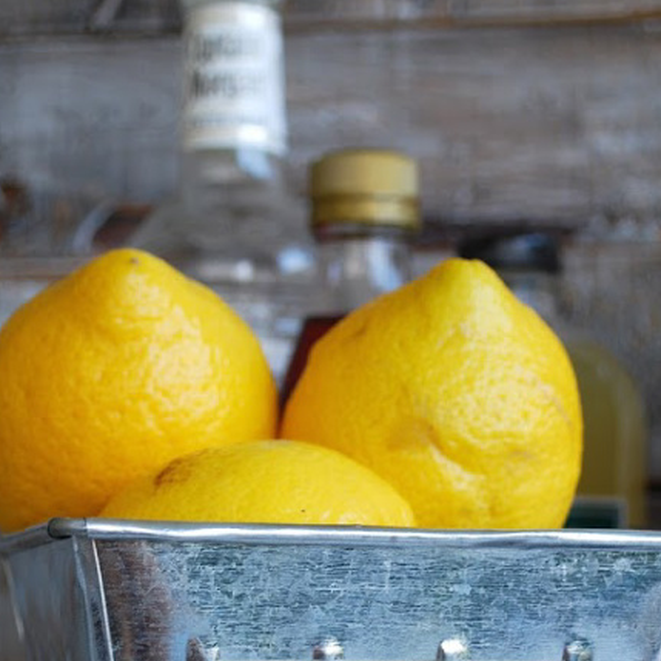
Prompt: For the bottle with gold cap at column 359, row 234 and the galvanized metal bucket, whose distance to the camera is larger?
Response: bottle with gold cap

Prompt: For the metal lid at column 365, row 188 and the yellow lemon at column 264, row 489, whose distance to the camera is larger?
Response: metal lid

Prompt: For the spot at column 399, row 330 and the spot at column 503, row 90, whose distance to the camera is larger?
Response: spot at column 503, row 90

Prompt: Measure the straight-line distance from the yellow lemon at column 264, row 489 to the bottle with gold cap at column 359, row 234. I need it in millimetres. Number only.
Response: 178

Prompt: Where along the depth axis is the spot at column 546, row 402, counting from the camera (millimetres)? Number only.
Response: 498

Prompt: Please tell me the depth of the spot at column 435, row 649 as seen from the camera. I need it in millimetres. Number only.
Response: 464

